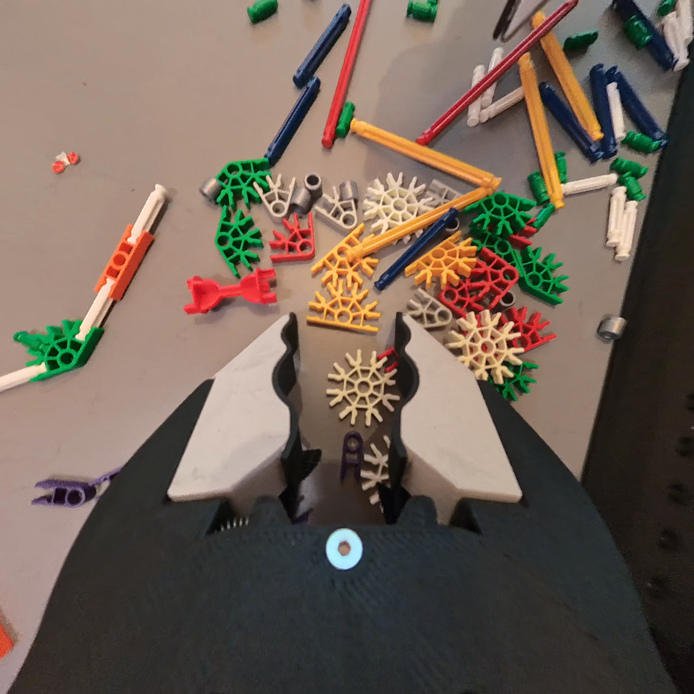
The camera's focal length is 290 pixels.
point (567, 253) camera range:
16 centimeters
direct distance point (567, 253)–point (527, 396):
8 centimeters
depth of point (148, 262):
15 centimeters
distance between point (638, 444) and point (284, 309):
19 centimeters
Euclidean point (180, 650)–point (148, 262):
16 centimeters
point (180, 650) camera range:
4 centimeters
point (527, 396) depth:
16 centimeters
